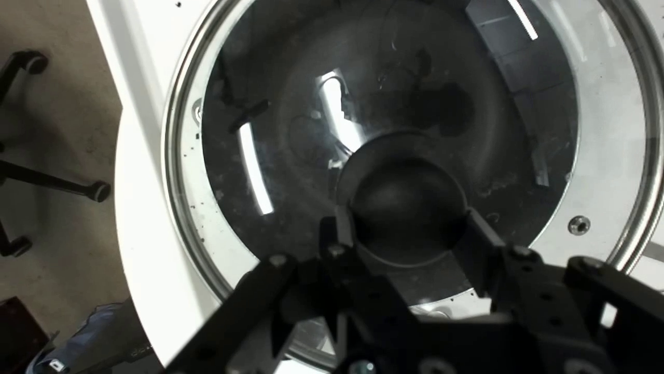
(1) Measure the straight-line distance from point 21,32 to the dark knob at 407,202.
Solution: ~151.6 centimetres.
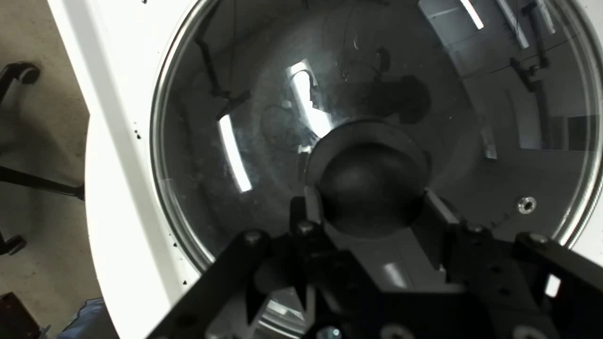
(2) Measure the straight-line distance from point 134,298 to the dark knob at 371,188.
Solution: ~37.1 centimetres.
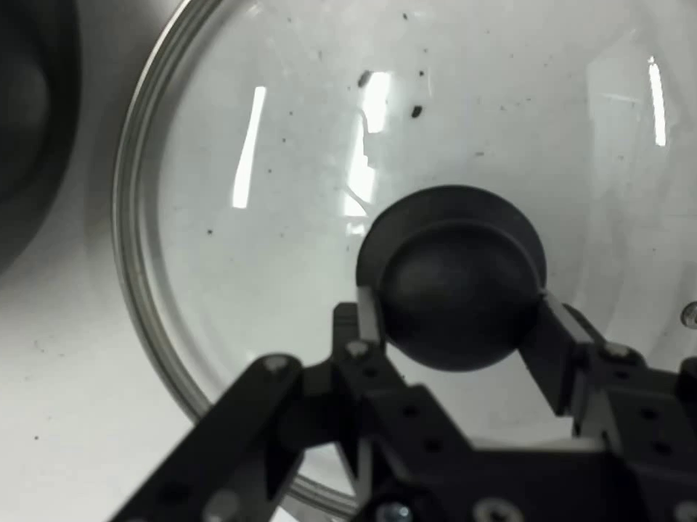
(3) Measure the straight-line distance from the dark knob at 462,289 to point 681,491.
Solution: ~7.9 centimetres.
